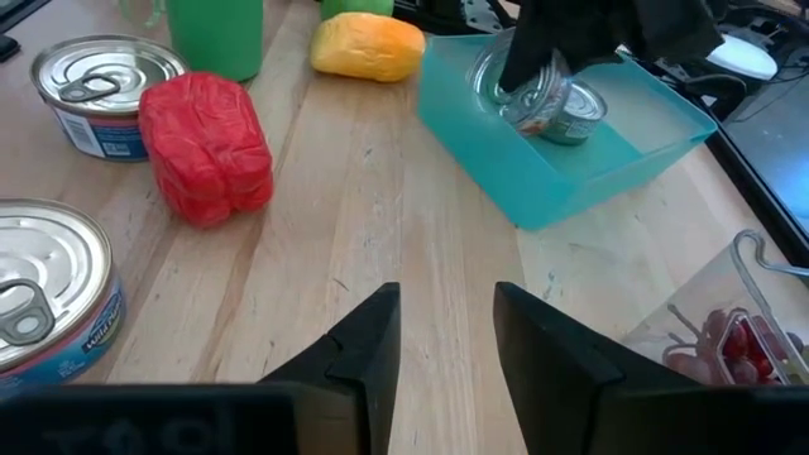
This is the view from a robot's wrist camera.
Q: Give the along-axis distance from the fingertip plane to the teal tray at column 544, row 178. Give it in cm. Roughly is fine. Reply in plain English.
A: 19 cm along the approach axis.
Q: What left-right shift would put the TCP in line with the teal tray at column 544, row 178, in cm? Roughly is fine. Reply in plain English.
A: Roughly 9 cm to the right for the teal tray at column 544, row 178.
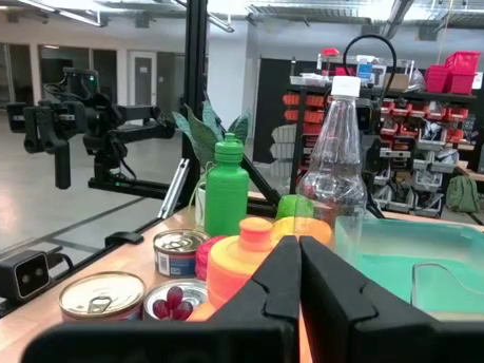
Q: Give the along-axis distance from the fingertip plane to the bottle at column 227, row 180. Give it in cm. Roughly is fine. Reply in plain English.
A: 42 cm along the approach axis.
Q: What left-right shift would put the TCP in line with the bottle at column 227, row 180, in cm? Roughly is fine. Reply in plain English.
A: Roughly 7 cm to the left for the bottle at column 227, row 180.
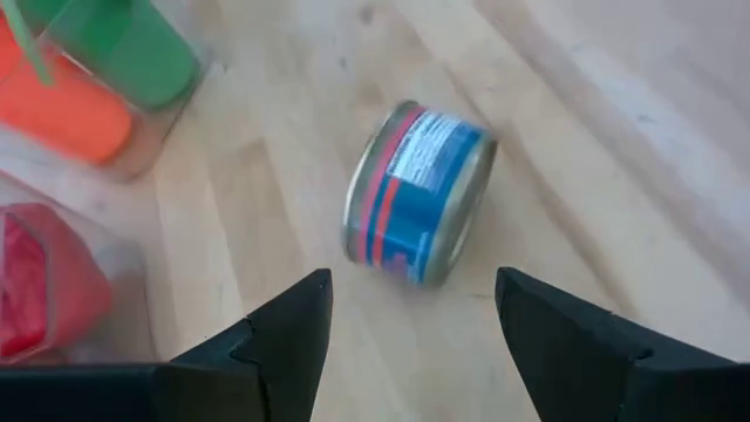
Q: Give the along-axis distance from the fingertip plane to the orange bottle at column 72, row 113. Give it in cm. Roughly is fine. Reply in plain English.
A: 19 cm along the approach axis.
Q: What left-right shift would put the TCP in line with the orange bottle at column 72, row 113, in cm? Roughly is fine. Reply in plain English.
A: Roughly 23 cm to the left for the orange bottle at column 72, row 113.
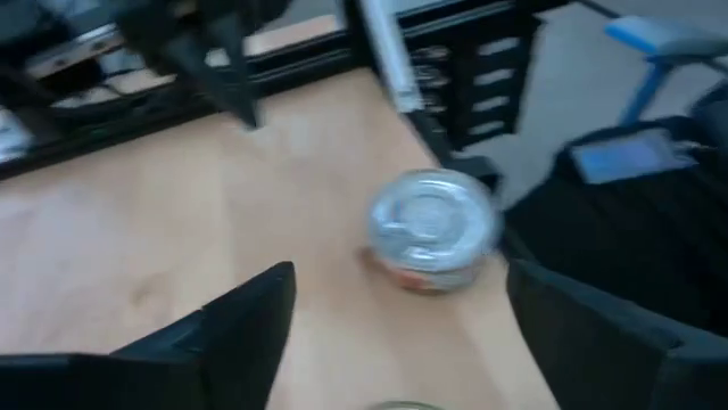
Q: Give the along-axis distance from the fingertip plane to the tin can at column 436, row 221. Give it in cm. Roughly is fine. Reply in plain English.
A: 13 cm along the approach axis.
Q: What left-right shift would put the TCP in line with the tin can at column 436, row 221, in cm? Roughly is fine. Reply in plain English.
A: Roughly 3 cm to the right for the tin can at column 436, row 221.
